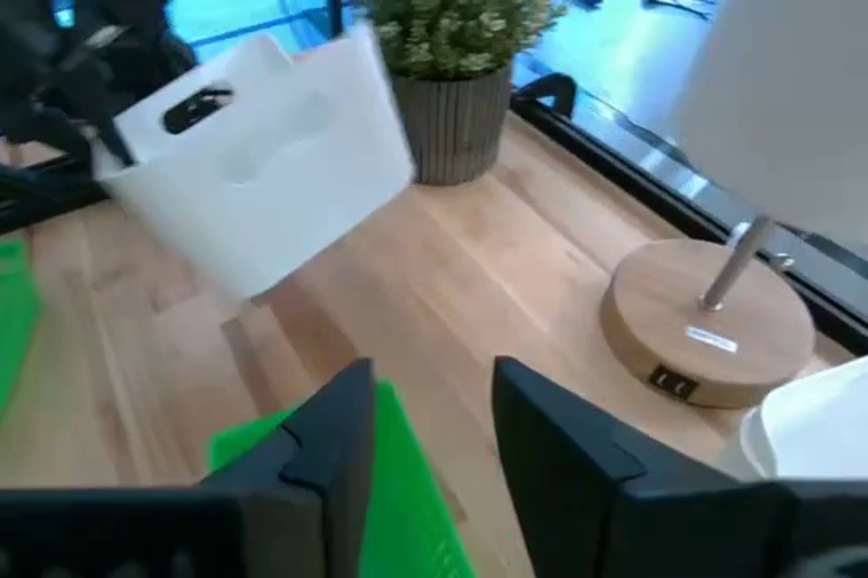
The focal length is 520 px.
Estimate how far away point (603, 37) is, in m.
2.648
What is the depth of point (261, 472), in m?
0.060
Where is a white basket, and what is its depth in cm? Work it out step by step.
Pixel: (248, 190)
Endpoints: (152, 231), (382, 67)
Size in the image = sqrt((382 - 152)^2 + (231 - 67)^2) = 282 px
True size ≈ 13.5 cm
Distance from the camera = focal length * true size / size in the image = 520 * 13.5 / 282 = 24.9 cm
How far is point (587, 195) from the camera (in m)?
0.524
